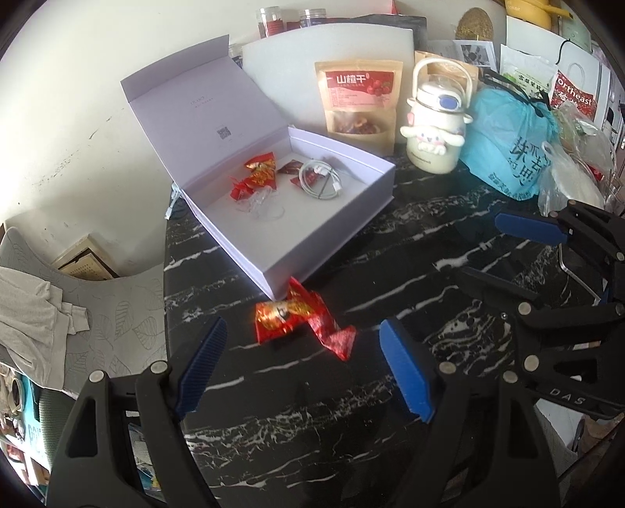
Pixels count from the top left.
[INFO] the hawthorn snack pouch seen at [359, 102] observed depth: 316 mm
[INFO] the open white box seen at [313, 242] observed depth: 242 mm
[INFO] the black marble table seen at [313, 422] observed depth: 176 mm
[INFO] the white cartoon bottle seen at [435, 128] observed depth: 276 mm
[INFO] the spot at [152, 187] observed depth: 586 mm
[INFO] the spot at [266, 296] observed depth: 263 mm
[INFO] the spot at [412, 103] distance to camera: 299 mm
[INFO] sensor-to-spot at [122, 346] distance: 516 mm
